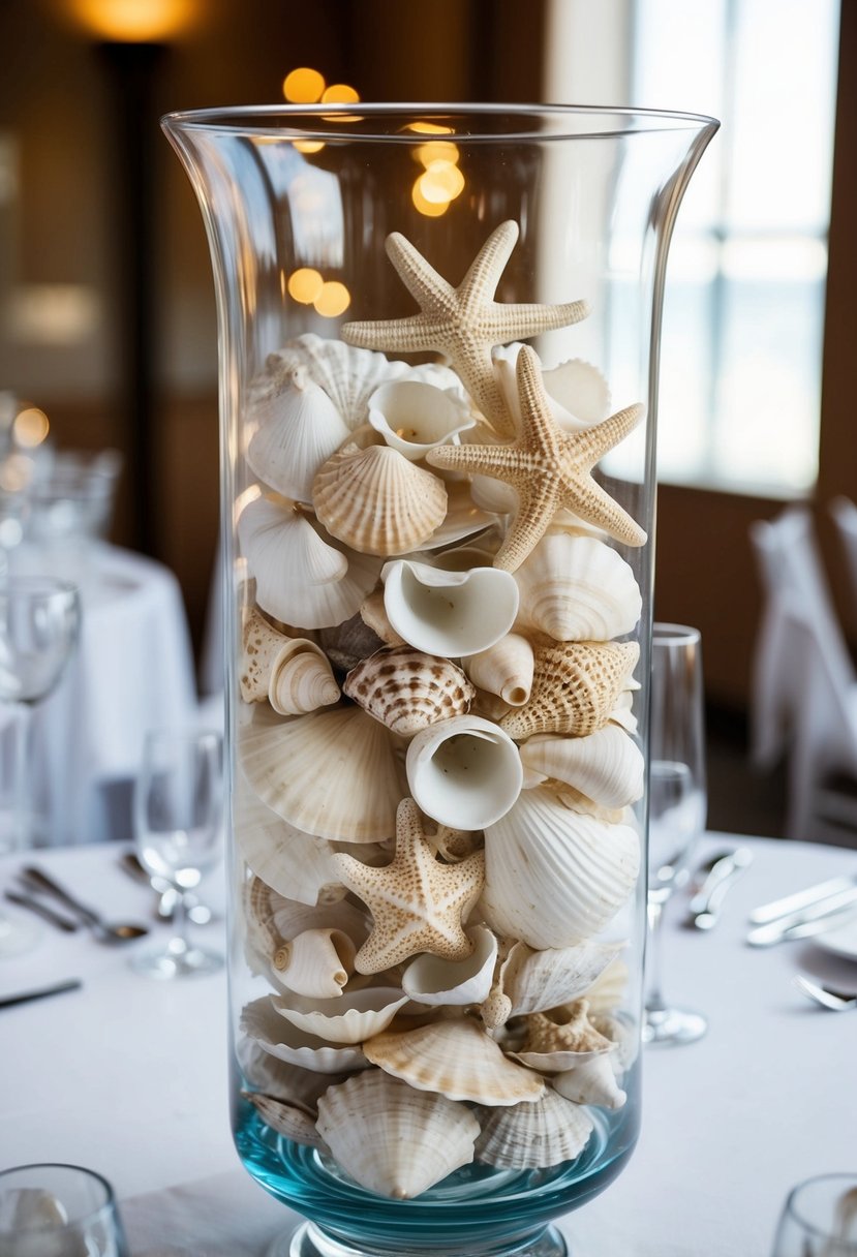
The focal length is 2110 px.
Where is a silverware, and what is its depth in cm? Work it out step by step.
Location: (81, 909)
Endpoints: (21, 871), (138, 938)
Size in pixels = sqrt((138 - 21)^2 + (938 - 871)^2) = 135 px
Physical size: about 8.8 cm
Depth = focal length * physical size / size in pixels = 2110 * 8.8 / 135 = 137.5 cm
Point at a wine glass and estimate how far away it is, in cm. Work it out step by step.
Location: (672, 808)
Endpoints: (665, 1042), (680, 627)
Size in pixels = sqrt((680 - 665)^2 + (1042 - 627)^2) = 415 px
Physical size: about 25.1 cm
Depth = focal length * physical size / size in pixels = 2110 * 25.1 / 415 = 127.6 cm
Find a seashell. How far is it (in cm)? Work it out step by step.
Location: (454, 1064)
Endpoints: (365, 1043), (543, 1086)
Size in pixels = sqrt((543 - 365)^2 + (1086 - 1043)^2) = 183 px
Physical size: about 8.1 cm
Depth = focal length * physical size / size in pixels = 2110 * 8.1 / 183 = 93.4 cm
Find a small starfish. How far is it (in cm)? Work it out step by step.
Location: (464, 317)
Endpoints: (345, 325), (577, 322)
Size in pixels = sqrt((577 - 345)^2 + (325 - 322)^2) = 232 px
Physical size: about 10.2 cm
Depth = focal length * physical size / size in pixels = 2110 * 10.2 / 232 = 92.8 cm
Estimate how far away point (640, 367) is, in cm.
97.3
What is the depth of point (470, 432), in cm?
95.0
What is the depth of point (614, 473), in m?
0.961
